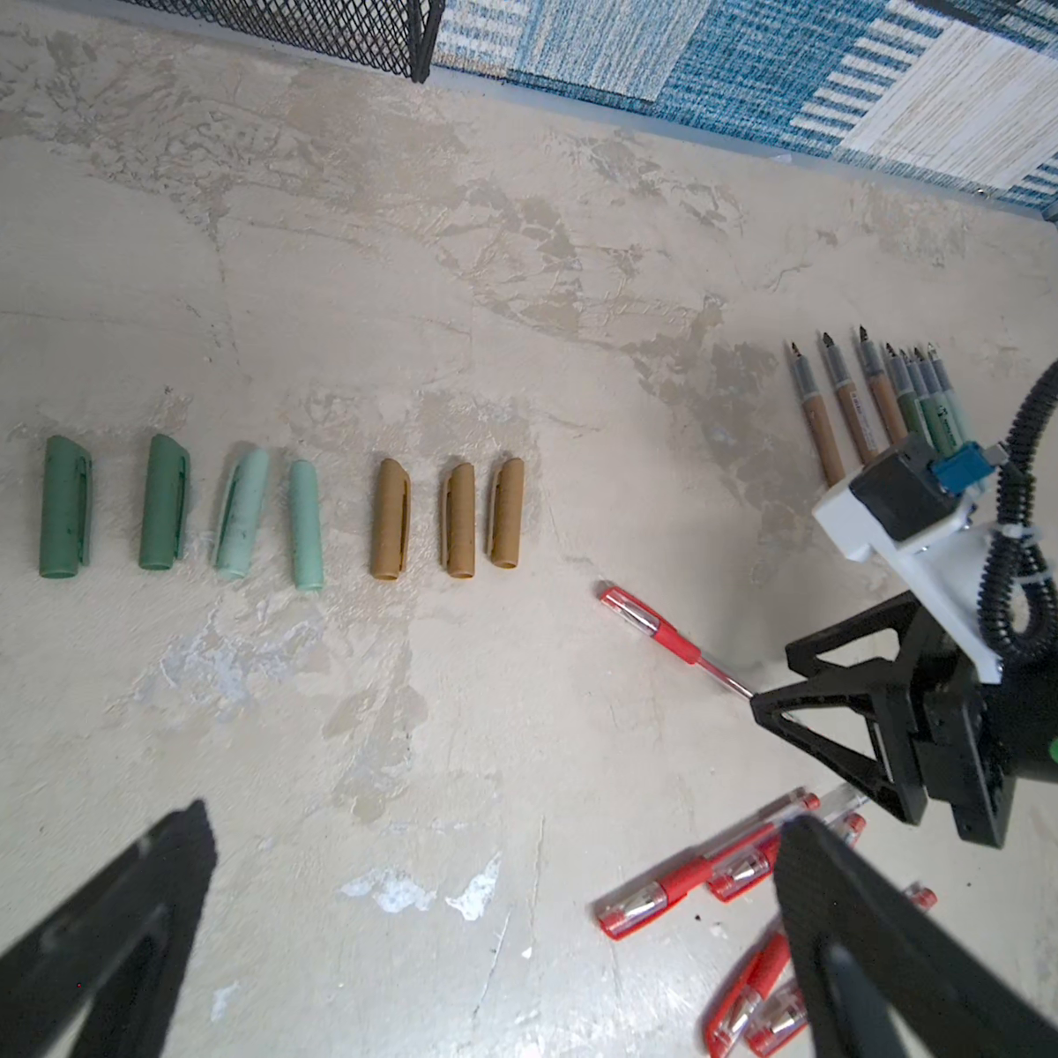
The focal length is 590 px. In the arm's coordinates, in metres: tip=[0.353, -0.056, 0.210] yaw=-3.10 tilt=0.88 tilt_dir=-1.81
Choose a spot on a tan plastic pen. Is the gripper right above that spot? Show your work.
Tan plastic pen: at (810, 398)
Where the gripper would land: (349, 791)
Gap right in the image ≈ 0.313 m
Gap up in the image ≈ 0.241 m
Image right, in the arm's axes = (cos(yaw), sin(yaw)) = (cos(-3.10), sin(-3.10)) = (-0.999, -0.042)
Image up, in the arm's axes = (-sin(yaw), cos(yaw)) = (0.042, -0.999)
Move = gap right × image right + gap up × image up = 0.313 × (-0.999, -0.042) + 0.241 × (0.042, -0.999) = (-0.303, -0.254) m
Goal = tip + move = (0.353, -0.056) + (-0.303, -0.254) = (0.050, -0.310) m
Length of the move = √((-0.303)² + (-0.254)²) = 0.395 m
Lined up (within 0.02 m)? 0.395 ≥ 0.02, so no
